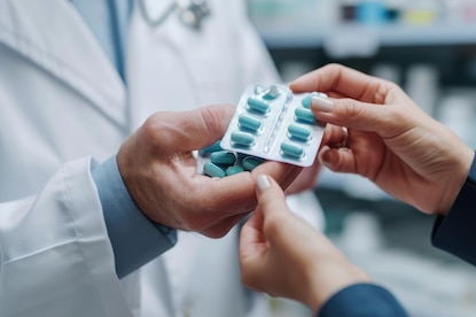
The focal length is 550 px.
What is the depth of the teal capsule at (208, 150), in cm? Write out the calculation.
Endpoints: (198, 154), (220, 143)
True size ≈ 2.8 cm
Size in the image = √((220 − 198)² + (154 − 143)²) = 25 px
Distance from the camera = focal length × true size ÷ size in the image = 550 × 2.8 ÷ 25 = 61.6 cm
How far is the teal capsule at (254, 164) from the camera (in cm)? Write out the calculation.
Endpoints: (242, 161), (264, 161)
True size ≈ 2.4 cm
Size in the image = 264 − 242 = 22 px
Distance from the camera = focal length × true size ÷ size in the image = 550 × 2.4 ÷ 22 = 60.0 cm
